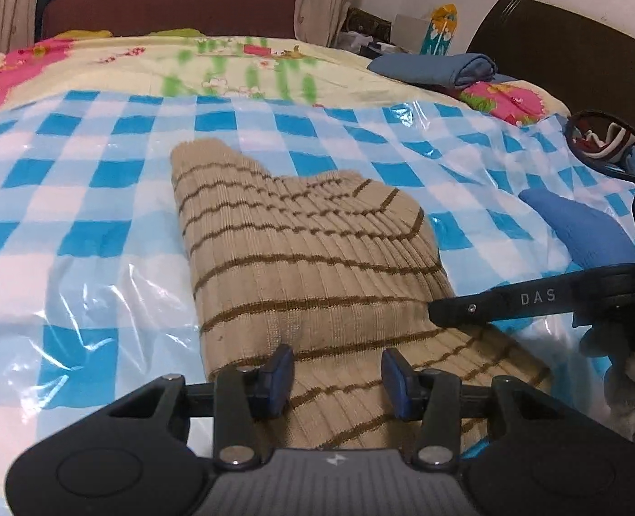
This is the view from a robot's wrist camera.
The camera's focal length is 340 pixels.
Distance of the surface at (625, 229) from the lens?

443 millimeters

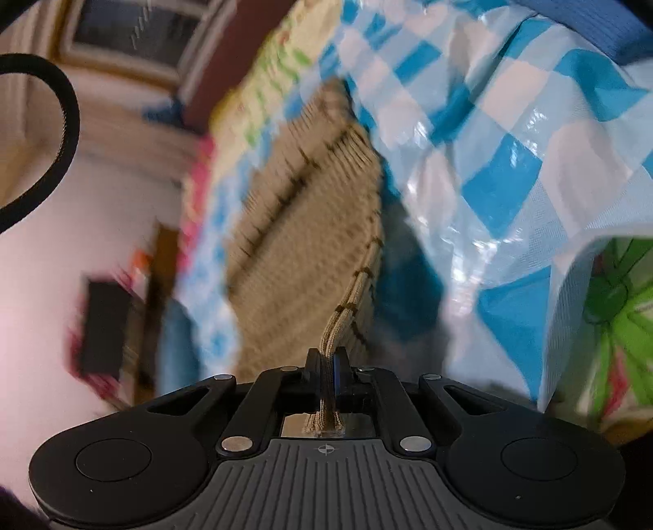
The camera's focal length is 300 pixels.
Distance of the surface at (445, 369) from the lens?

175 millimeters

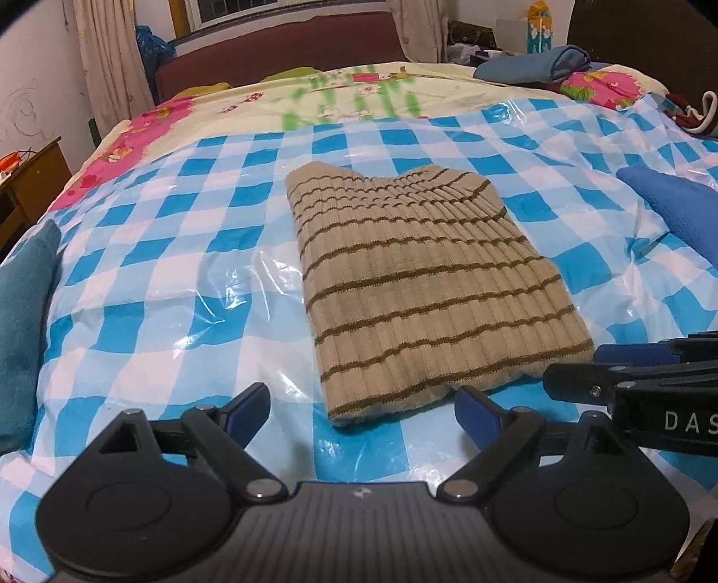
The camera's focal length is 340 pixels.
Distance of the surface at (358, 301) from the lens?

218 millimeters

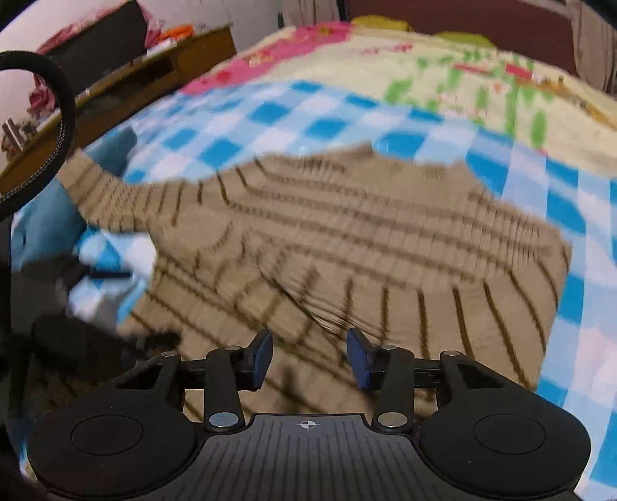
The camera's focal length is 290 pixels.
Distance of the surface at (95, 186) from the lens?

352 millimeters

